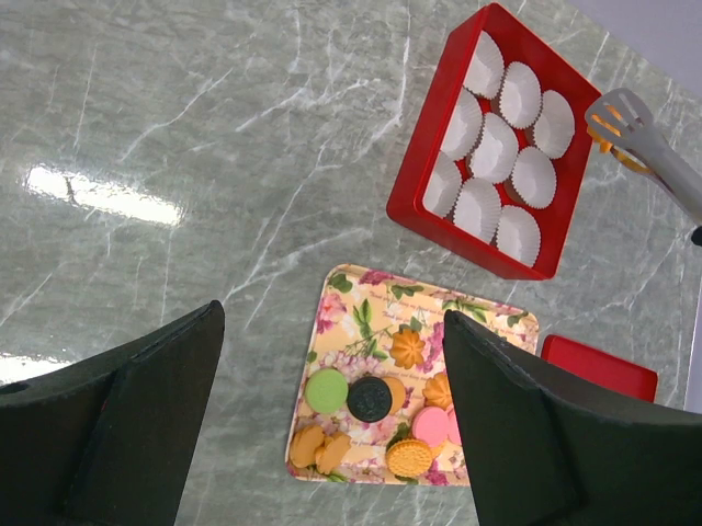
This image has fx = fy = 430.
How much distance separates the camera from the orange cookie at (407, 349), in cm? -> 45.1cm
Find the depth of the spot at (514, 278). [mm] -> 516mm
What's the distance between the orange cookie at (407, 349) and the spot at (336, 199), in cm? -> 17.2cm
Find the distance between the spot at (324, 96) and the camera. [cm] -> 43.3cm
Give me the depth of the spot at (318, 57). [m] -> 0.431m
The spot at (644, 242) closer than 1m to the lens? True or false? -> true
